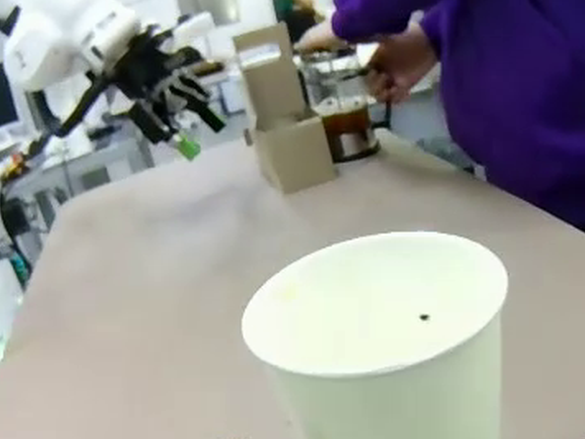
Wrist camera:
Depth estimate for the surface at x=69, y=303, please. (in millimetres) Just the number.
=> 688
So how far away from us is the surface at x=209, y=171 in this picture in millimetres? Just the number.
=> 1047
What's the z-distance of the surface at x=293, y=13 from the camera in millimetres? Just the number.
=> 4742
